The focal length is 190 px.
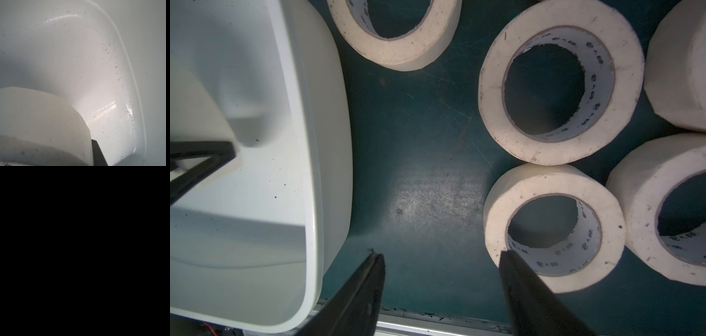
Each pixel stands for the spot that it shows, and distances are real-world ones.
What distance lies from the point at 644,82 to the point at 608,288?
0.671 feet

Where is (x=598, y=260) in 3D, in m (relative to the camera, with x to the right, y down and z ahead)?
(0.148, 0.082, 0.170)

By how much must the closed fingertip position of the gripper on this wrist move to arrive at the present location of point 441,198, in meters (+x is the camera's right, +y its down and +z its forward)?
(0.005, -0.012, 0.126)

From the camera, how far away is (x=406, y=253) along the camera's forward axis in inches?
9.68

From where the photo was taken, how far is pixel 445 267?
0.241m

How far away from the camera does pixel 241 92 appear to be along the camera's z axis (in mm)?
232

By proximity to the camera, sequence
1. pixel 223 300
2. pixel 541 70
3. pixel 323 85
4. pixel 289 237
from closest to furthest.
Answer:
pixel 323 85, pixel 541 70, pixel 223 300, pixel 289 237

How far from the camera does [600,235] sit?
0.166 metres

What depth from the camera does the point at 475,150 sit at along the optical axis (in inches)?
8.02

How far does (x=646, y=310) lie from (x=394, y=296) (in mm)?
303

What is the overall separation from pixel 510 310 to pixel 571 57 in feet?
0.653

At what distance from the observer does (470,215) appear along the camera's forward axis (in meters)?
0.221

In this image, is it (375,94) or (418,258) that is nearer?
(375,94)

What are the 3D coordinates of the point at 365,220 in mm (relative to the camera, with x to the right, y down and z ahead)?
(-93, 69, 245)

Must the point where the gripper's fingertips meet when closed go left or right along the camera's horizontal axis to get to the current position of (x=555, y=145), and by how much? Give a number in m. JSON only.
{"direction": "right", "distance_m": 0.099}

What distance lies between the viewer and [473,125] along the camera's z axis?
19.9cm

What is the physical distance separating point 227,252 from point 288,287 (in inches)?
4.88

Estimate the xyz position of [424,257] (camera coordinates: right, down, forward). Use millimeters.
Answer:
(-16, 113, 243)

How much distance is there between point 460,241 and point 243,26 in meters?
0.343

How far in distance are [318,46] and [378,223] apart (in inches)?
7.32

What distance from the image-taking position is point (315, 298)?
0.551 ft

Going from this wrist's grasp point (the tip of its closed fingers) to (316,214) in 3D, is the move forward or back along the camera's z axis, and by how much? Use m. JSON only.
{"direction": "forward", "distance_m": 0.053}

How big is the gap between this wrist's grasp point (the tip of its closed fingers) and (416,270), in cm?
17.6

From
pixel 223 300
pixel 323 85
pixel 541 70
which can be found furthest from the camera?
pixel 223 300

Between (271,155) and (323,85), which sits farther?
(271,155)

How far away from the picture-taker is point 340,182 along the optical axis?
0.600ft

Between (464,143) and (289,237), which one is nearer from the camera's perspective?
(464,143)
